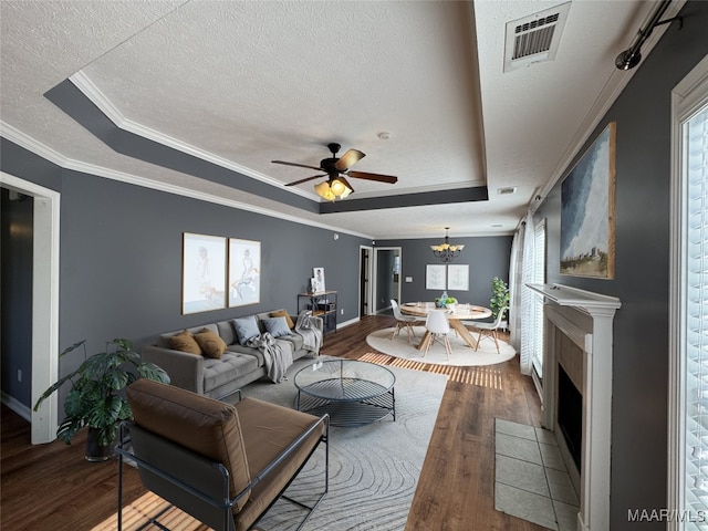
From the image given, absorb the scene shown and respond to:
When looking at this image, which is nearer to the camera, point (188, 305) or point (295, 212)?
point (188, 305)

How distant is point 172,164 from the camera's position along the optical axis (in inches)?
108

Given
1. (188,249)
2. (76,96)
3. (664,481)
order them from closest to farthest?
(664,481)
(76,96)
(188,249)

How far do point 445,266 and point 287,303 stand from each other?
4.55 meters

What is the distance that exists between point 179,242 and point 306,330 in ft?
7.42

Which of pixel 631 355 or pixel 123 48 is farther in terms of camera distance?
pixel 123 48

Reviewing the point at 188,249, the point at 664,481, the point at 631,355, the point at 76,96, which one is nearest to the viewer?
the point at 664,481

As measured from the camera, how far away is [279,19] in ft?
4.37

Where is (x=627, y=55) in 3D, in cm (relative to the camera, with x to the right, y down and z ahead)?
(100, -77, 104)

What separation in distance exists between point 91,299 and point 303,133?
99.9 inches

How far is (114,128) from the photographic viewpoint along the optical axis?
7.36 feet

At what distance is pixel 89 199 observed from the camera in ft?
8.76

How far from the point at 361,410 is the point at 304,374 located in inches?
31.1

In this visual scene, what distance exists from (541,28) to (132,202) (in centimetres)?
365

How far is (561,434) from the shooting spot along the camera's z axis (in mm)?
2457

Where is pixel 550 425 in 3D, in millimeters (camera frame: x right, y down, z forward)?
(1889, 1538, 2725)

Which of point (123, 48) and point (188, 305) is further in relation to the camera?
point (188, 305)

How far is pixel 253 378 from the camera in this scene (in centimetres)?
341

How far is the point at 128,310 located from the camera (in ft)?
9.80

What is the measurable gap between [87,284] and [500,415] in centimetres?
429

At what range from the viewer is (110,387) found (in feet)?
6.89

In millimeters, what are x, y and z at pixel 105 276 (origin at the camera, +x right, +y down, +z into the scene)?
(-2453, 104, 2797)

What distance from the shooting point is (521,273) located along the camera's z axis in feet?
15.8
